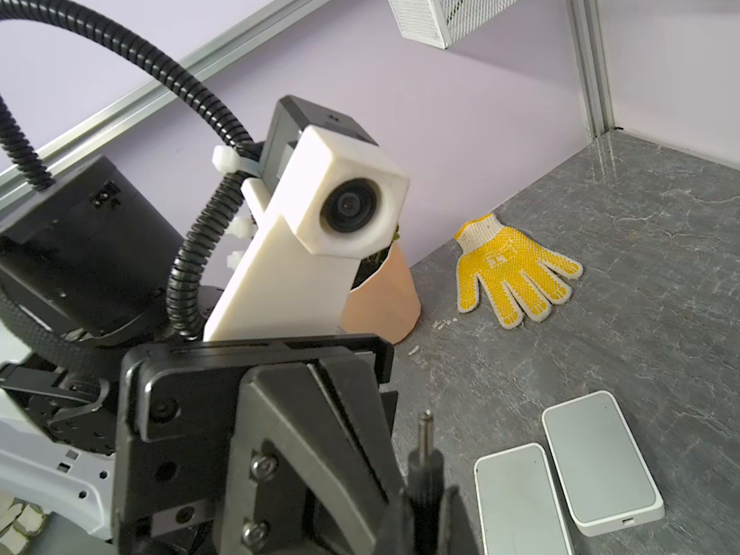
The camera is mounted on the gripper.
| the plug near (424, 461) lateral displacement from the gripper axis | 0.002 m to the right. |
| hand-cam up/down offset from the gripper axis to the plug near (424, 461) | 0.015 m up. |
